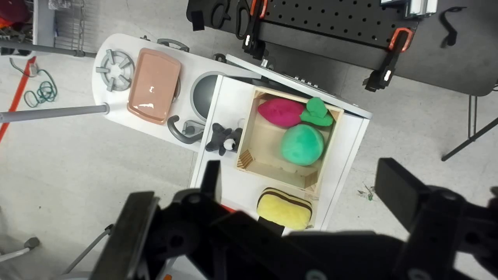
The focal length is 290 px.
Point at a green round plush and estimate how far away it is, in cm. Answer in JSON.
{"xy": [301, 146], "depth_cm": 41.3}
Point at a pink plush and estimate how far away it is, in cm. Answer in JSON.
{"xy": [281, 110], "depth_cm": 42.2}
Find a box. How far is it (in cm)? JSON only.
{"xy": [262, 160], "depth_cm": 50.0}
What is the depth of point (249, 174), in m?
0.51
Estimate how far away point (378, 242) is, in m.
0.09
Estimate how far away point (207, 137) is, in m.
0.51
